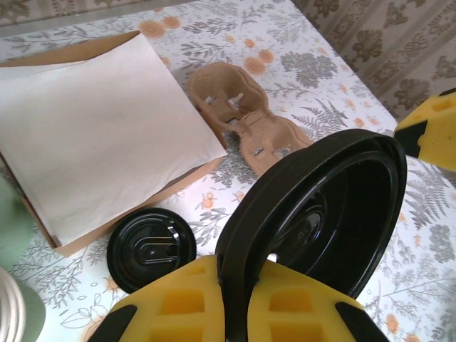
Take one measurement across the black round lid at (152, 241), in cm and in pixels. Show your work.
Real size ≈ 8.6 cm
Endpoints: (107, 265), (186, 224)
Size in the image = √((186 − 107)² + (265 − 224)²) = 89 px
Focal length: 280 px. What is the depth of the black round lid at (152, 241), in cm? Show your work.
Depth = focal length × real size ÷ size in the image = 280 × 8.6 ÷ 89 = 27.1 cm
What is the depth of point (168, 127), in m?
0.333
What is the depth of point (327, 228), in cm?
13.0
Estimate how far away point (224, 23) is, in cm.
51.3
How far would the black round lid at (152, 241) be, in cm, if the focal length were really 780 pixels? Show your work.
Depth = focal length × real size ÷ size in the image = 780 × 8.6 ÷ 89 = 75.4 cm
